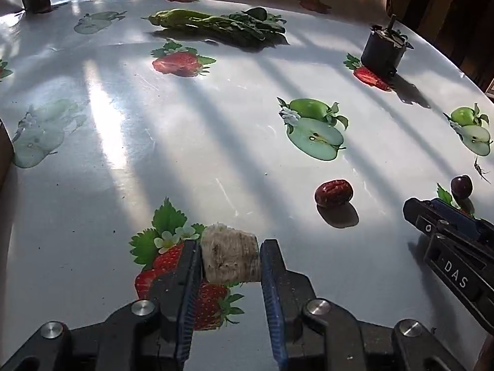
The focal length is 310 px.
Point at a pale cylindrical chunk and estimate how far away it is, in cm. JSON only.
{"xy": [230, 254], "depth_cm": 11.7}
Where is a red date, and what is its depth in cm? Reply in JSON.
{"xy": [332, 193], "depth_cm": 22.6}
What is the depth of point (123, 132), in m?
0.262
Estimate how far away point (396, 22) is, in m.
0.549
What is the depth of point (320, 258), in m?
0.207
